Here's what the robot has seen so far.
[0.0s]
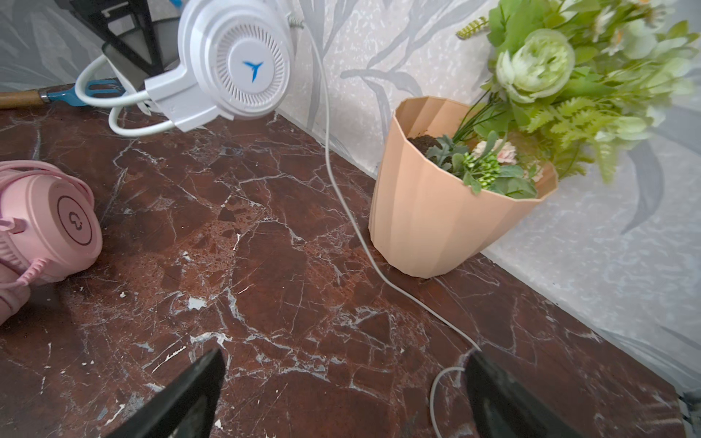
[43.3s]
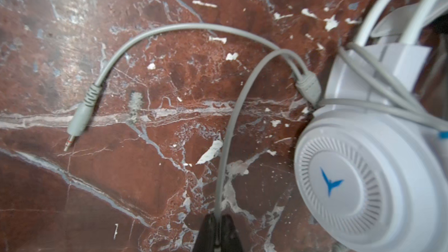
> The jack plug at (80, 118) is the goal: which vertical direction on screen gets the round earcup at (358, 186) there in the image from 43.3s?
up
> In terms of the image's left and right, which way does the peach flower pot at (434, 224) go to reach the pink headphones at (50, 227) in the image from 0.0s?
left
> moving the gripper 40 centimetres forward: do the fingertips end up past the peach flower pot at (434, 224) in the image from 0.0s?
yes
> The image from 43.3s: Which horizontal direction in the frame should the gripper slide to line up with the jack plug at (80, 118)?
left
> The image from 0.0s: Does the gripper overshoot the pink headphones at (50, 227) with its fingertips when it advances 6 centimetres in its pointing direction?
no
